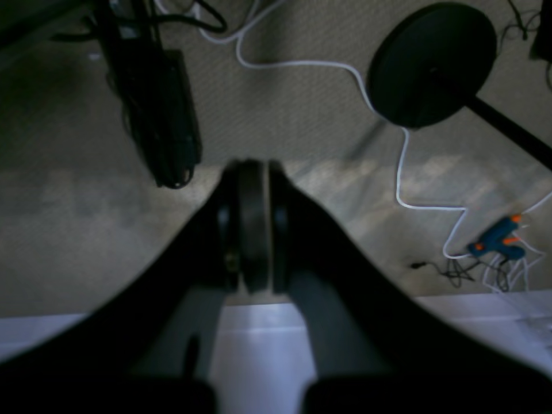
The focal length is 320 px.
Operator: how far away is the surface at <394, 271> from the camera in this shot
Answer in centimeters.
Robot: Depth: 104.0 cm.
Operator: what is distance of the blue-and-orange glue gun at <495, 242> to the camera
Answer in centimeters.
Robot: It's 97.9 cm away.
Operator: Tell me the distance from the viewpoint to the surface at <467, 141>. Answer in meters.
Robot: Close to 0.735 m.
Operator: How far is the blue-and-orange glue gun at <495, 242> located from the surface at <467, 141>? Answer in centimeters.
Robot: roughly 42.2 cm
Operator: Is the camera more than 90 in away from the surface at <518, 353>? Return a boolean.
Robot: False
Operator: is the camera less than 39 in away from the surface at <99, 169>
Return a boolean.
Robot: True
